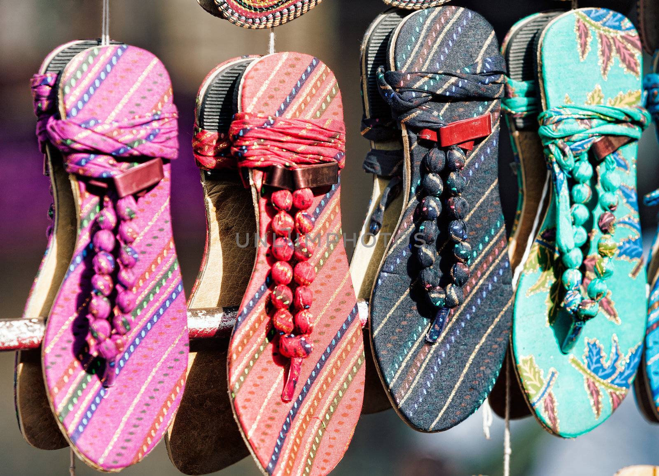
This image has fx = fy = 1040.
[INFO] the red plastic strap clip z distance from camera (millimetres): 595
[INFO] distance from the turquoise sandal at (585, 226) to the red plastic strap clip at (460, 132) (millimetres): 108
[INFO] the brown leather buckle plate at (136, 178) distance to camera (millimetres): 532
[INFO] closest between the turquoise sandal at (585, 226) and the spot at pixel (285, 169): spot at pixel (285, 169)
[INFO] measured depth of the spot at pixel (168, 347) (millimetres): 552
[INFO] the spot at pixel (182, 336) depth value (millimetres): 557
